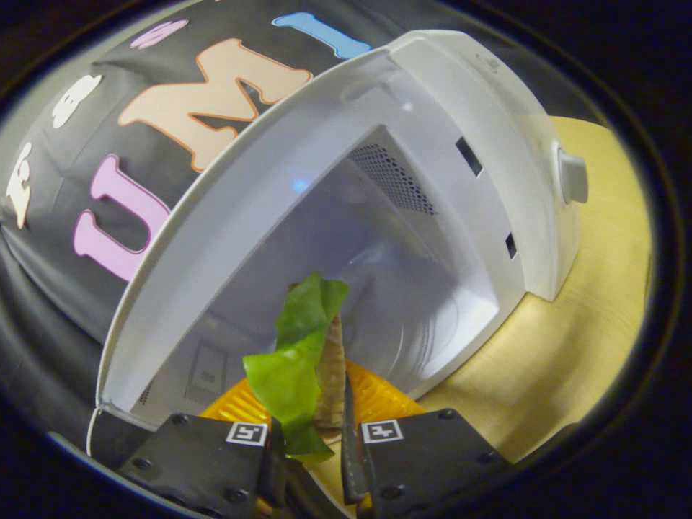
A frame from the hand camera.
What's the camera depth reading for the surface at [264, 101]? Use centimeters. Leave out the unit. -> 35.9
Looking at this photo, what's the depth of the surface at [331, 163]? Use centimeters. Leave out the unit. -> 7.5
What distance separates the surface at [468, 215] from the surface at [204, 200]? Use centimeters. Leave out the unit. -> 12.6
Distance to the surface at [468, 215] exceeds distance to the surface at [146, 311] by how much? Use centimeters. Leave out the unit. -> 5.1
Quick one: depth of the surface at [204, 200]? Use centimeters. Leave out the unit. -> 6.1
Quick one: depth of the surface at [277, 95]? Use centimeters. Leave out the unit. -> 36.3
